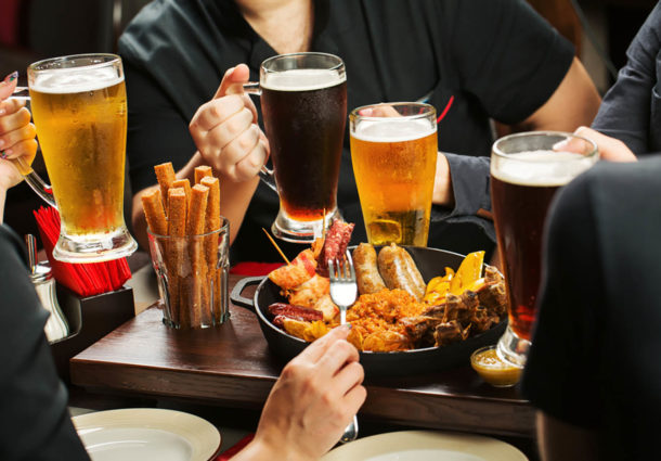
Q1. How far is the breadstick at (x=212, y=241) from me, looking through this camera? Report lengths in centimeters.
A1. ~129.3 cm

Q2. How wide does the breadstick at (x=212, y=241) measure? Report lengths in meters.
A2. ~0.013 m

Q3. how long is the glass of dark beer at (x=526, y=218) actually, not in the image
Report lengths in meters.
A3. ~0.206 m

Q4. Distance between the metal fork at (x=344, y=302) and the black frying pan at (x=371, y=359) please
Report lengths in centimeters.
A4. ~9.6 cm

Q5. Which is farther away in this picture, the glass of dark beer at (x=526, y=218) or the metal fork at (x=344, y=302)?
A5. the metal fork

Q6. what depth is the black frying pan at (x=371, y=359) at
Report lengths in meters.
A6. ~1.114 m

